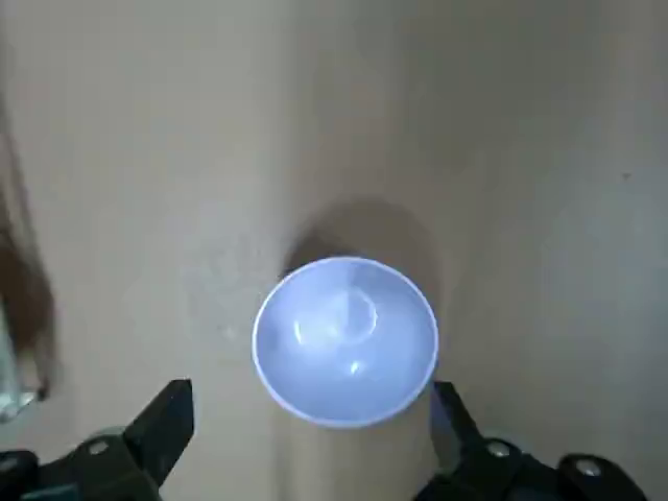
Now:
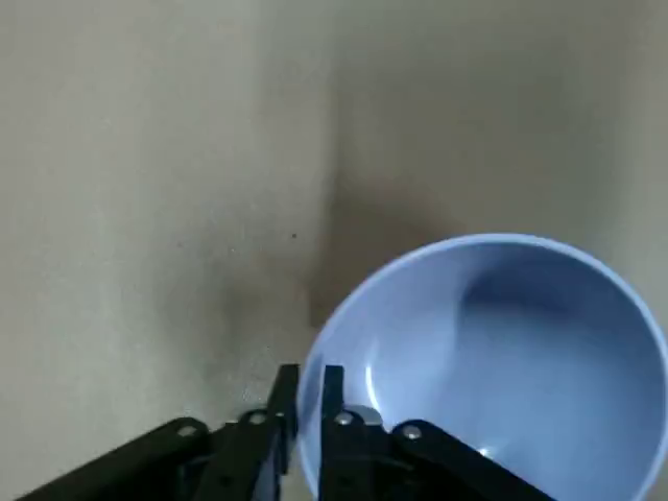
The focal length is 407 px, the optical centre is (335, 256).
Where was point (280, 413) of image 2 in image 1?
on the gripper
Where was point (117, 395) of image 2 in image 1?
[169, 343]
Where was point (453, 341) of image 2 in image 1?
[349, 306]
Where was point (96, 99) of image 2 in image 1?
[145, 184]
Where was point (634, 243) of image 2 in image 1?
[456, 246]
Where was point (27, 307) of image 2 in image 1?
[117, 297]
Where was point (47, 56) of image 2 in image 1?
[118, 163]
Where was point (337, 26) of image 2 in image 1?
[274, 136]
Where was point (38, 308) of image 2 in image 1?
[122, 297]
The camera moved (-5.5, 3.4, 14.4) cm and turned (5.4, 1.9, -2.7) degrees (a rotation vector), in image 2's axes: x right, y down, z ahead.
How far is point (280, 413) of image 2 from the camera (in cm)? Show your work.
Same point in image 1: it moves with the camera, so can't triangulate
Estimated depth ≈ 11.6 cm
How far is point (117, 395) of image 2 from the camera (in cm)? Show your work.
Same point in image 1: (169, 343)
Lens distortion: small
Without the rotation = (169, 343) rotated by (-5.4, -1.9, 2.7) degrees = (144, 377)
Shift in x = 144 - 117 = 27 px
Pixels from centre = 144 - 335 = -191 px
Depth = (focal length · move right - pixels from centre · move ahead) / shift = (407 · (-5.5) - (-191) · 14.4) / 27 = (-2238.5 - (-2750.4)) / 27 = 511.9 / 27 = 19.0 cm
